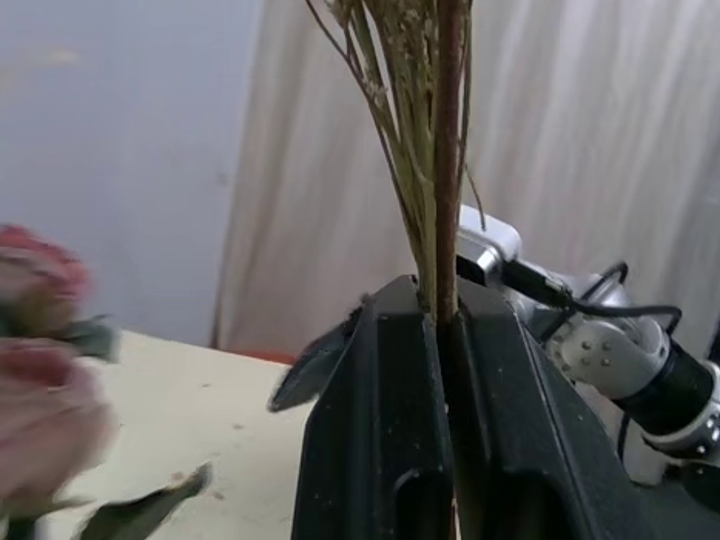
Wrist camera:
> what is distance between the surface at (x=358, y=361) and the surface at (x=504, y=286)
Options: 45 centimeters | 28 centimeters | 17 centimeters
28 centimeters
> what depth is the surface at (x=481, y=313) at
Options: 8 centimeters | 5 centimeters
8 centimeters
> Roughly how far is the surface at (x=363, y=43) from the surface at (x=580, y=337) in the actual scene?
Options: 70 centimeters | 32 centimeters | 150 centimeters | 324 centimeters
32 centimeters
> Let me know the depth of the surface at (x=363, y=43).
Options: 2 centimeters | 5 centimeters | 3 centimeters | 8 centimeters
8 centimeters
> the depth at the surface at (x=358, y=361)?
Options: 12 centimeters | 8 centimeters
8 centimeters
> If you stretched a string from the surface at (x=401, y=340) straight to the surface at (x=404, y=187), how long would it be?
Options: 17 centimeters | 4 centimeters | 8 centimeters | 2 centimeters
2 centimeters
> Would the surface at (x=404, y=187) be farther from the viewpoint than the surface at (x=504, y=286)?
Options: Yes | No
No
